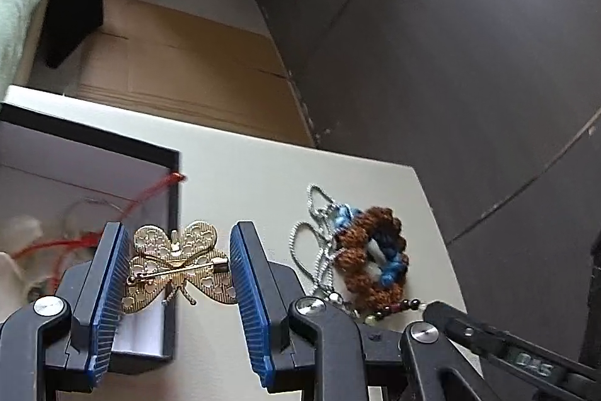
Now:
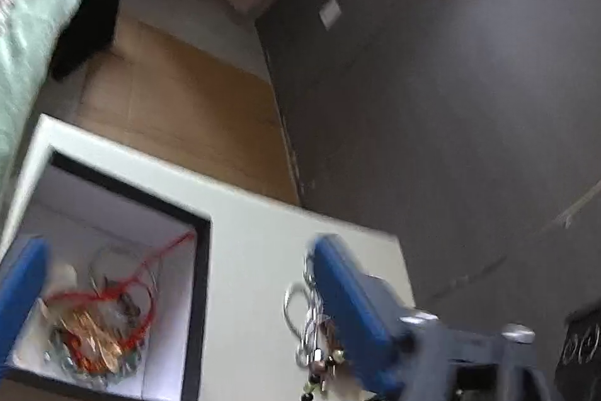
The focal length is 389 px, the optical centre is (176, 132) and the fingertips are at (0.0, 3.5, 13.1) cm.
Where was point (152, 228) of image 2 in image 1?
[127, 177]
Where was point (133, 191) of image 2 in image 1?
[92, 135]
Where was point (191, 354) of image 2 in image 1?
[169, 305]
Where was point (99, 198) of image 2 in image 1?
[66, 152]
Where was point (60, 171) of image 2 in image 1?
[15, 126]
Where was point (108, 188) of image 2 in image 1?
[66, 137]
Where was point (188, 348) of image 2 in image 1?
[166, 299]
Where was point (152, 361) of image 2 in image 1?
[141, 317]
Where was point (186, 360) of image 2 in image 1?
[165, 311]
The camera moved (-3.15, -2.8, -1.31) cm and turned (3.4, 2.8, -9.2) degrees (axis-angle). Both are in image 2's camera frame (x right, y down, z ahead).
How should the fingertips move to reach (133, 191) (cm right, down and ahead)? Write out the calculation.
Match in image 1: (92, 135)
Lens distortion: small
Without the rotation = (92, 135) rotated by (-3.4, -2.8, 9.2) degrees = (71, 143)
Shift in x = 71 - 133 = -62 px
Pixels from centre = 71 - 176 = -105 px
Depth = (focal length · move right - pixels from centre · move ahead) / shift = (389 · (-3.15) - (-105) · (-1.31)) / (-62) = (-1225.35 - 137.55) / (-62) = -1362.9 / (-62) = 22.0 cm
Right of the camera = (x - centre x) · depth / focal length = (133 - 176) · 22.0 / 389 = -2.4 cm
Down from the camera = (y - centre y) · depth / focal length = (191 - 132) · 22.0 / 389 = 3.3 cm
Offset = (right, down, depth) - fingertips = (-2.4, 3.3, 22.0) - (0.0, 3.5, 13.1) = (-2.4, -0.2, 8.9) cm
Between the fingers? no
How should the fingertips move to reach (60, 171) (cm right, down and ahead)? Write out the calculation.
Match in image 1: (15, 126)
Lens distortion: too large to triangulate
Estimated depth ≈ 20.7 cm
Right of the camera ≈ -6.4 cm
Down from the camera ≈ 2.1 cm
Offset = (right, down, depth) - fingertips = (-6.4, 2.1, 20.7) - (0.0, 3.5, 13.1) = (-6.4, -1.4, 7.6) cm
Between the fingers? no
